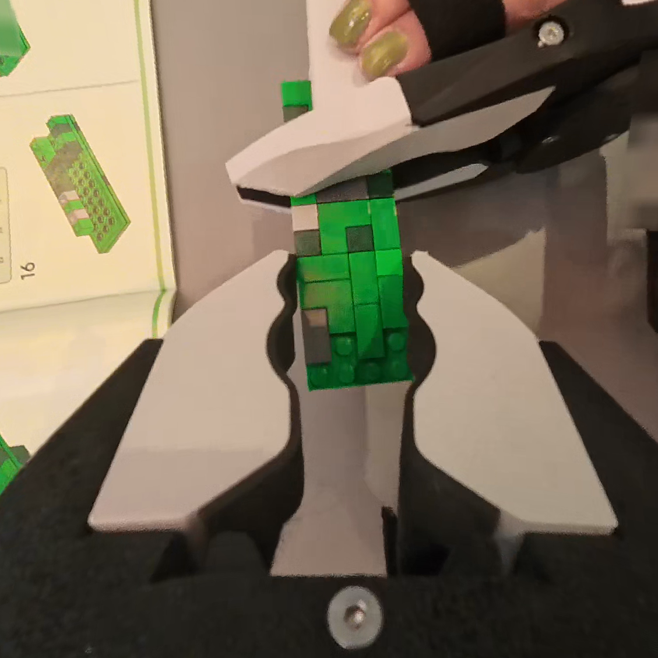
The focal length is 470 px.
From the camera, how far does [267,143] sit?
12.7 centimetres

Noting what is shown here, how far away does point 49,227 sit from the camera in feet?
0.710

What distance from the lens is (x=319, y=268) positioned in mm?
140

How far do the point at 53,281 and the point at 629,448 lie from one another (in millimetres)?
225

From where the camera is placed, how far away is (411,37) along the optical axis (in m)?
0.113

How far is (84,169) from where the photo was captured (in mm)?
218

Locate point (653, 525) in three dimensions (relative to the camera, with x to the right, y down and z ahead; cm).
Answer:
(4.3, 2.6, 6.3)

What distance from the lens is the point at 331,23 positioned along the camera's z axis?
124 millimetres

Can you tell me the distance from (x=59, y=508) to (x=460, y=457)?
0.185 ft

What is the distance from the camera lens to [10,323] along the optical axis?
8.01 inches

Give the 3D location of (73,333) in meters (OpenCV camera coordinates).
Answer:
(-0.105, 0.000, 0.199)

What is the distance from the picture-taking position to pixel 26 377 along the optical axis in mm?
197

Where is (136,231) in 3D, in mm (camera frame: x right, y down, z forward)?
(-88, -47, 216)

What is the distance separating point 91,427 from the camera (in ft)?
0.258
